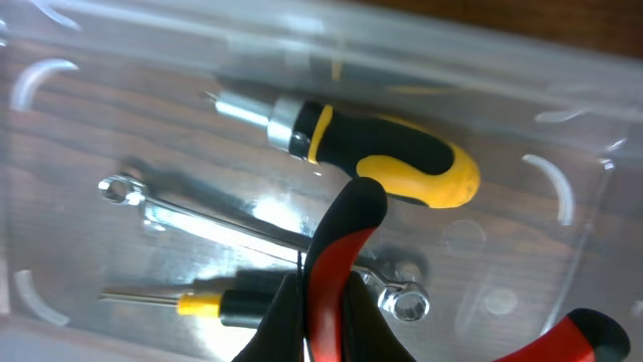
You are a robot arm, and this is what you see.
Q1. What distance is the screwdriver at pixel 391,156 from the camera at?
A1. 130mm

Q2. Checking: how far is the spot at 381,118 from my camera right now?
A2. 152mm

Q3. Could you figure out which of the spot at 345,339 and the spot at 340,130 is farther away?
A3. The spot at 340,130

Q4. What is the distance between the camera and the pliers at pixel 334,272?
A4. 81mm

Q5. Q: distance between the screwdriver at pixel 391,156 and the pliers at pixel 334,272?
A5. 64mm

